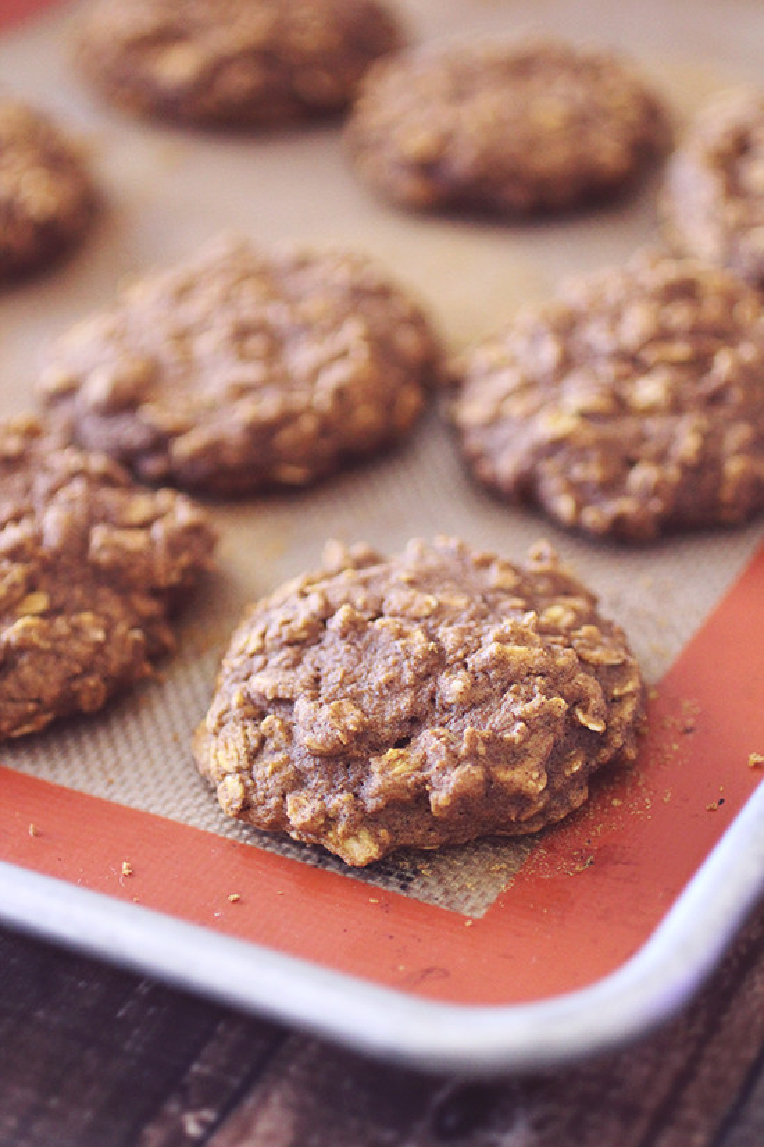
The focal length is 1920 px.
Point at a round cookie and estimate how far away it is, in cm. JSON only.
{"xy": [420, 701], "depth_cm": 28.9}
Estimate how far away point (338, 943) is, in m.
0.275
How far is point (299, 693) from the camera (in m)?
0.294
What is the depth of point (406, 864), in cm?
28.7
